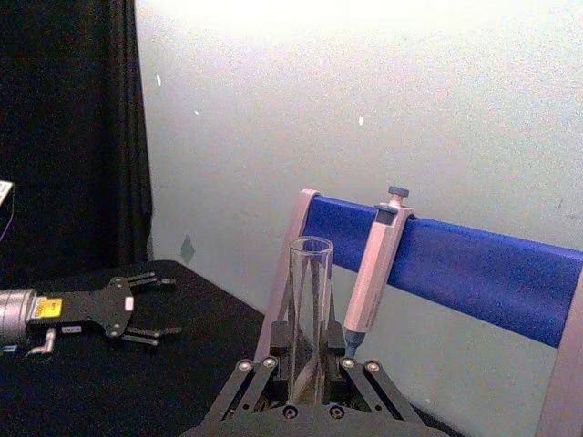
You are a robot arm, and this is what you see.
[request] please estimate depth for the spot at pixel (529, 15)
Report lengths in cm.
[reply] around 33.3cm
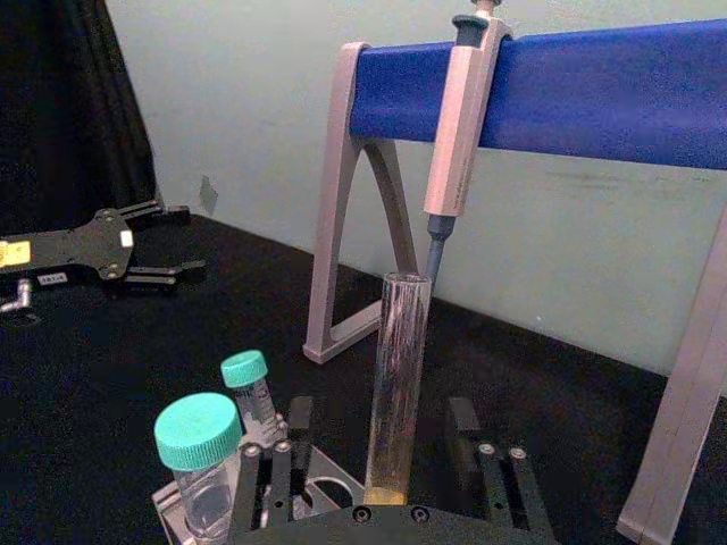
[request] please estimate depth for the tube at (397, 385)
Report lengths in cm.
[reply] around 17.0cm
